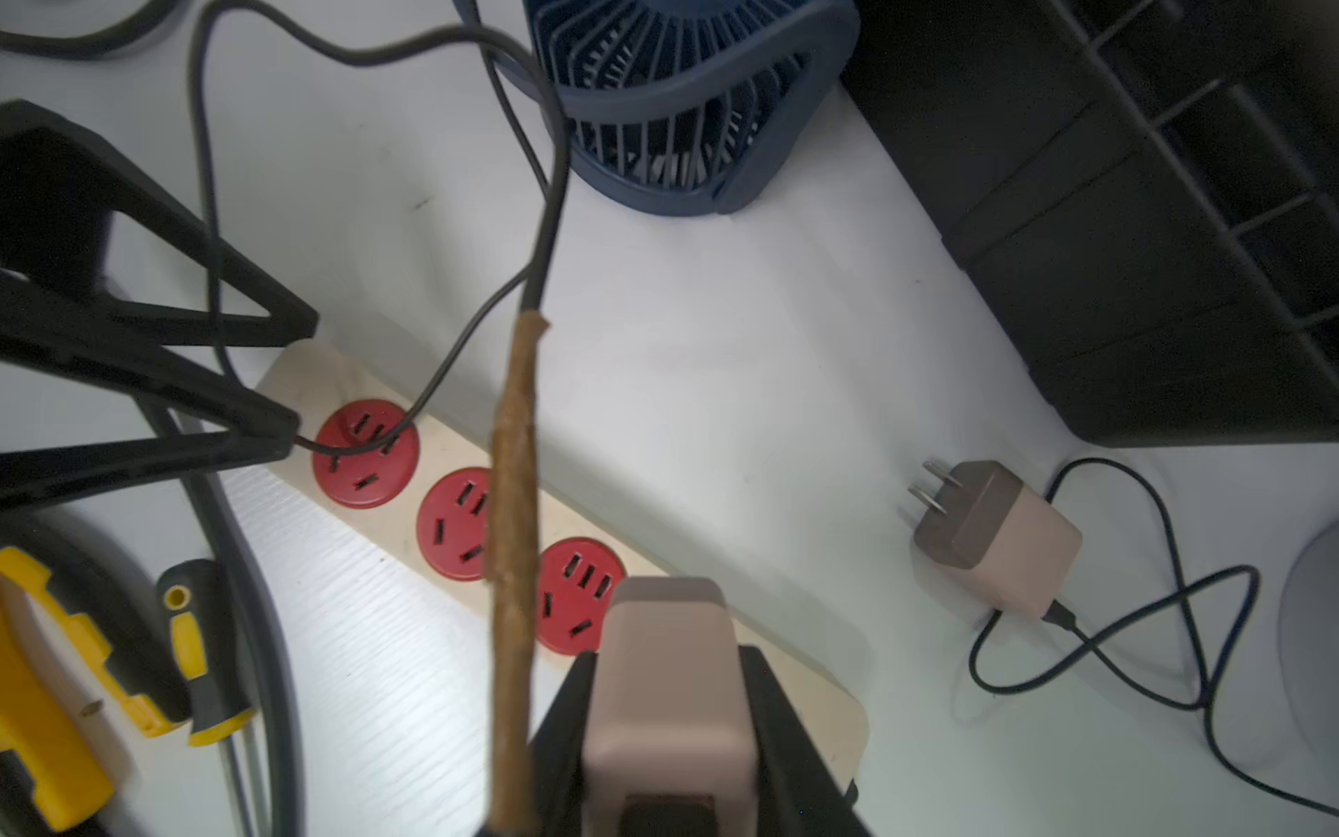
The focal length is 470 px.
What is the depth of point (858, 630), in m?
0.202
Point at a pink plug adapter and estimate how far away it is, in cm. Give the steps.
Location: (992, 533)
Opposite edges: (954, 577), (1026, 487)
Apparent size = √((1026 − 954)² + (577 − 487)²) = 115 px
Real size ≈ 4.4 cm
Distance from the camera = focal length × real size / apparent size = 470 × 4.4 / 115 = 18.0 cm
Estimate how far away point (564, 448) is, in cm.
20.5
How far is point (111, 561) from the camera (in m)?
0.186
